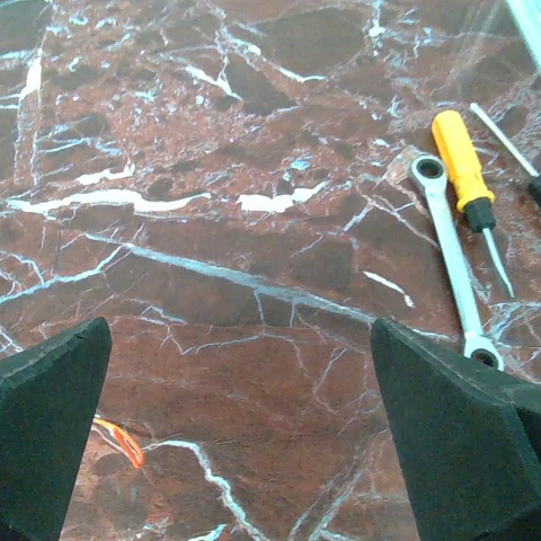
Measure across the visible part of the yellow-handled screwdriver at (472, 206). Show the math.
Real span ~ 1.9 cm
Edge pixels: (460, 211), (493, 198)
Apparent span = sqrt((493 - 460)**2 + (211 - 198)**2) = 35 px
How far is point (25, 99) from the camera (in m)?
0.314
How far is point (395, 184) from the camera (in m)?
0.273
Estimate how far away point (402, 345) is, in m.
0.112
